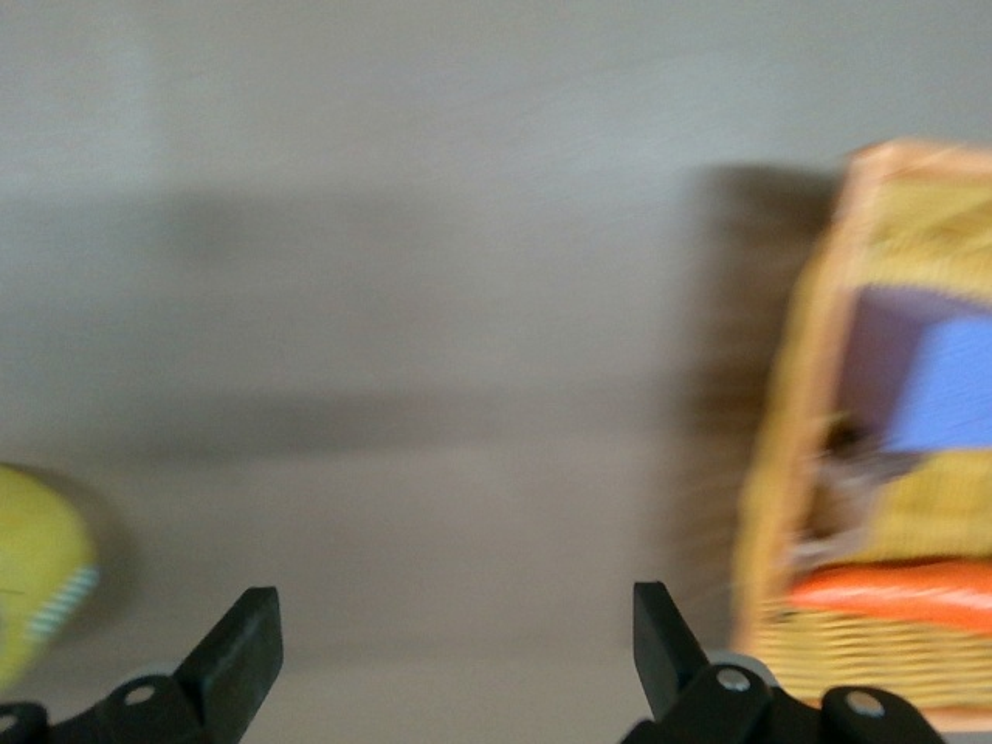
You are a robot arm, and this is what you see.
Operator: Along the tool's pointing axis, how far past the tip is the yellow basket at (x=910, y=225)? Use a full sentence.
Robot: The axial distance from the jaws to the yellow basket at (x=910, y=225) is 4.8 inches.
Operator: camera image wise should i go up or down to be aiming at the yellow basket at (x=910, y=225)
Use a full sentence.
Robot: Judging by the wrist camera, the tool tip reaches alignment with the yellow basket at (x=910, y=225) by moving up.
Operator: Which direction, left or right, aligns the end effector with the yellow basket at (x=910, y=225)? Use a full sentence.
Robot: Relative to the end effector, the yellow basket at (x=910, y=225) falls on the right.
